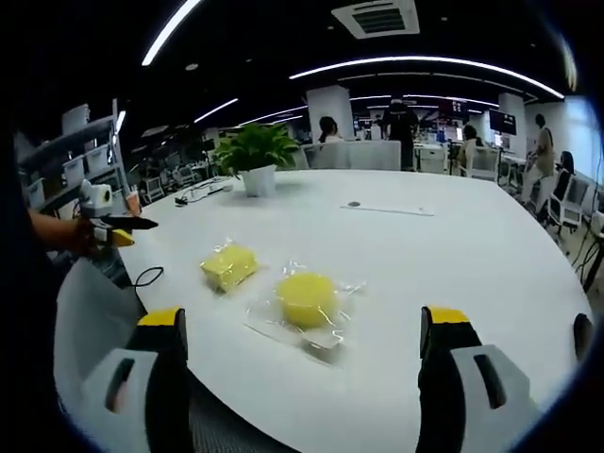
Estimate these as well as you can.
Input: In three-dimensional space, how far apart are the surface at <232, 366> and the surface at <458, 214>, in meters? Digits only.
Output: 0.635
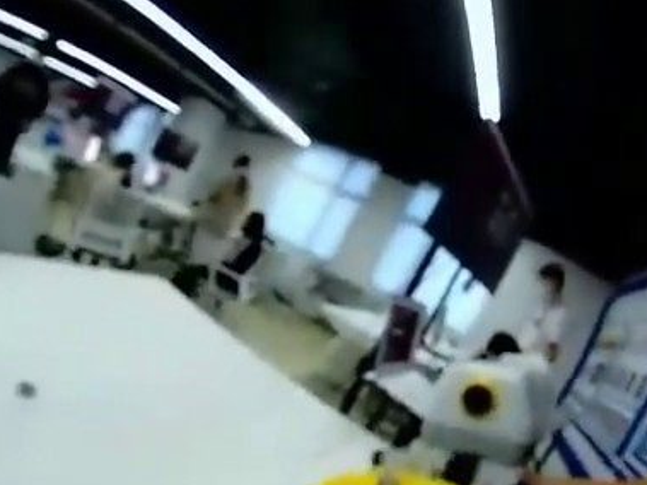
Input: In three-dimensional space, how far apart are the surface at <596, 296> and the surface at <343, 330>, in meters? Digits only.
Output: 3.287
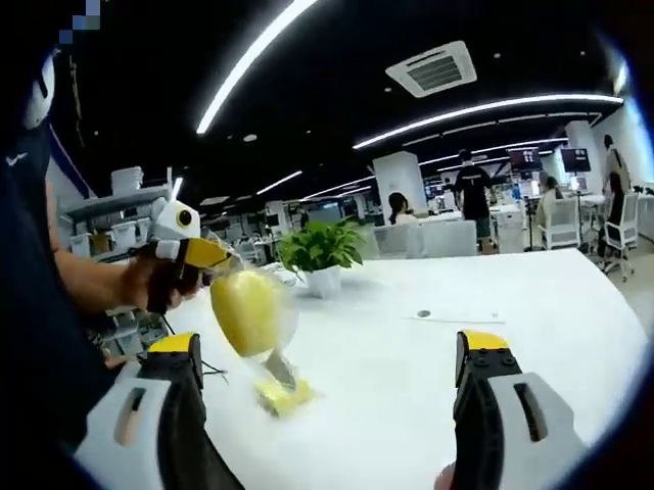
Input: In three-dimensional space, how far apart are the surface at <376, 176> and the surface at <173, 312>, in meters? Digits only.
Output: 5.124
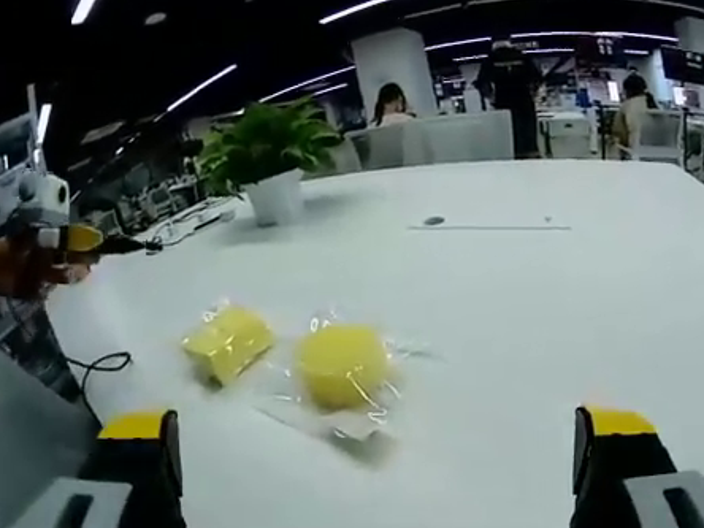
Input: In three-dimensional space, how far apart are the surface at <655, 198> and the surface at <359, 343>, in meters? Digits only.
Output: 0.694
